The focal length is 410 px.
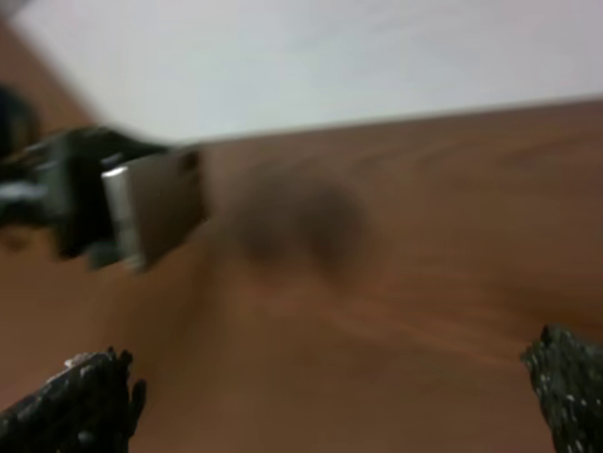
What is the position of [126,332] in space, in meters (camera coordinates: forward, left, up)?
(0.542, 0.230, -0.139)

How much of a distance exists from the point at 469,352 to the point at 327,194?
28.2 cm

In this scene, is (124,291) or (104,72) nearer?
(124,291)

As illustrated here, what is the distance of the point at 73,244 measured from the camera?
1.109 ft

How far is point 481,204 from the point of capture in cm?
42.5

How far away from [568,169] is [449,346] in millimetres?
228

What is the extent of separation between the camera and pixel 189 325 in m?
0.500

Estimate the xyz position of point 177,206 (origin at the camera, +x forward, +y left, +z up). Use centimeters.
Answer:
(34.1, 10.2, 1.6)

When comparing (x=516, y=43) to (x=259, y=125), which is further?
(x=259, y=125)

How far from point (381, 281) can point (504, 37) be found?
31.3 centimetres

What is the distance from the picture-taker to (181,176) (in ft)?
1.152

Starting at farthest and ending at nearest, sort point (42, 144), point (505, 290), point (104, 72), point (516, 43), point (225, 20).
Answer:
point (104, 72), point (225, 20), point (516, 43), point (505, 290), point (42, 144)

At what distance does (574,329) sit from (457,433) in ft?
0.398

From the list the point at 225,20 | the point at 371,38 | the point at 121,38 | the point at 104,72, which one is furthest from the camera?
the point at 104,72

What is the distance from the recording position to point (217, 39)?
640mm

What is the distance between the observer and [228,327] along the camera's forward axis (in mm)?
468

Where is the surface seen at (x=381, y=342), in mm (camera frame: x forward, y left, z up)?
(371, -73, -106)

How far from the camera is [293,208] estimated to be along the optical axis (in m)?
0.561

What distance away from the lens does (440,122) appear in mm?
547

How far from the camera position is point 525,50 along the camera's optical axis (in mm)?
454

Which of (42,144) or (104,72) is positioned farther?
(104,72)

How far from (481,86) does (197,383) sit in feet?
1.600

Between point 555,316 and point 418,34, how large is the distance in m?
0.359
